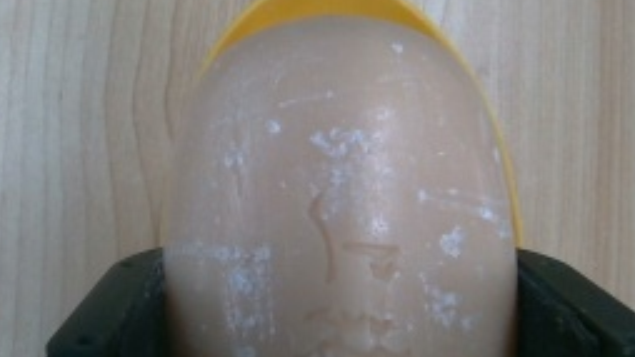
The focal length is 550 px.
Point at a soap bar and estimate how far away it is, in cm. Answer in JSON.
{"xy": [341, 265], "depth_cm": 7.2}
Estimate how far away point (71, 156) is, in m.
0.165
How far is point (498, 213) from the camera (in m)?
0.082
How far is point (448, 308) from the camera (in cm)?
7.6
